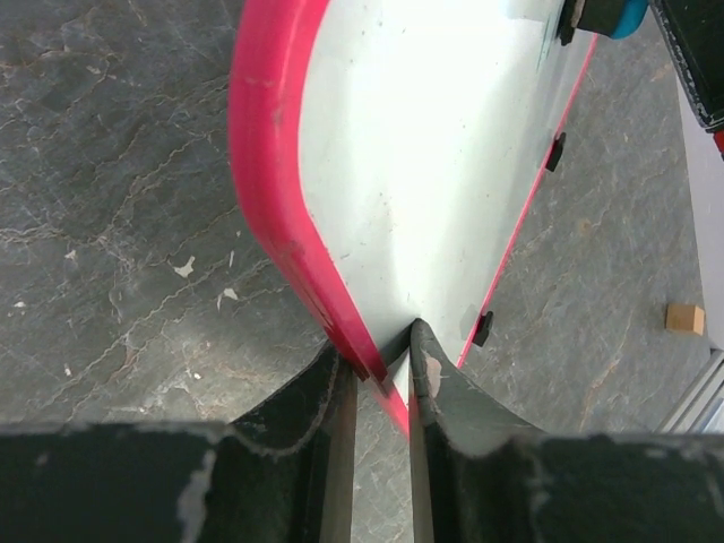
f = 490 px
Operator: Find the depth of the spot at (298, 173). Use a full sentence.
Robot: The camera is separated from the spot at (298, 173) by 8.2 centimetres.
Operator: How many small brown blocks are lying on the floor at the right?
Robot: One.
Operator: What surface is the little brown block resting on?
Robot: The little brown block is on the grey, marble-patterned floor.
Operator: Compute the depth of the spot at (663, 79) in camera coordinates. Use a full sentence.
Robot: From where the picture was taken, the spot at (663, 79) is about 53.2 centimetres away.
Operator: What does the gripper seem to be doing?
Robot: It seems to be gripping or lifting a white board by its edge.
